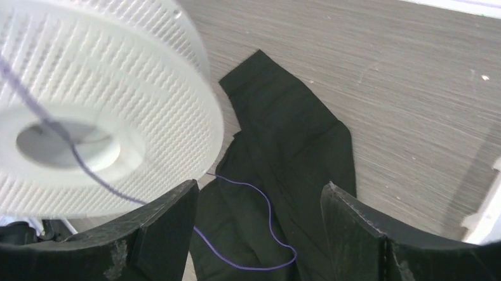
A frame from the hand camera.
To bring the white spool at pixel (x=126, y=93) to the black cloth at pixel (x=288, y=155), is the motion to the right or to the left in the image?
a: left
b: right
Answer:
b: right
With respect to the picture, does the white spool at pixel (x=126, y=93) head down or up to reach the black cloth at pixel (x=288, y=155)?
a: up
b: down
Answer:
b: down
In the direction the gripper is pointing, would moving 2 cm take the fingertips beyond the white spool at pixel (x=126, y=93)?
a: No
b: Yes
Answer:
a: No
